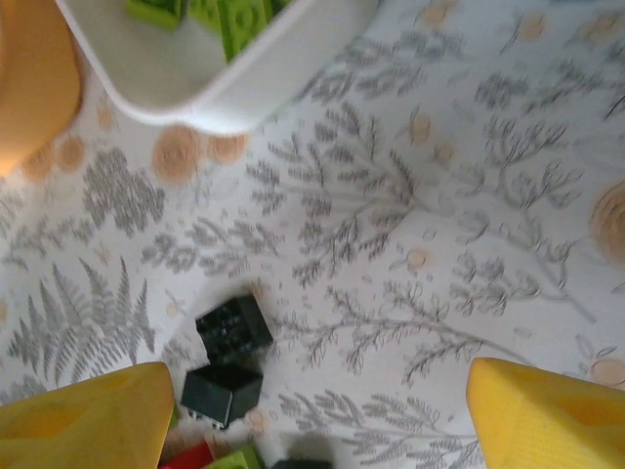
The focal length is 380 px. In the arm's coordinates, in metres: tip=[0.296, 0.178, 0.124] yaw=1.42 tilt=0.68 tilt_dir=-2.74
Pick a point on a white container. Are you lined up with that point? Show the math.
White container: at (166, 77)
Going straight down, the gripper lands at: (402, 328)
Gap right in the image: about -0.142 m
Gap up in the image: about 0.158 m
Image right, in the arm's axes = (cos(yaw), sin(yaw)) = (cos(1.42), sin(1.42)) = (0.150, 0.989)
Image up, in the arm's axes = (-sin(yaw), cos(yaw)) = (-0.989, 0.150)
Move = gap right * image right + gap up * image up = -0.142 * (0.150, 0.989) + 0.158 * (-0.989, 0.150) = (-0.178, -0.117) m
Target = tip + move = (0.296, 0.178) + (-0.178, -0.117) = (0.118, 0.061) m
Distance to move = sqrt((-0.178)^2 + (-0.117)^2) = 0.213 m
Lined up (within 0.02 m)? 0.213 >= 0.02, so no
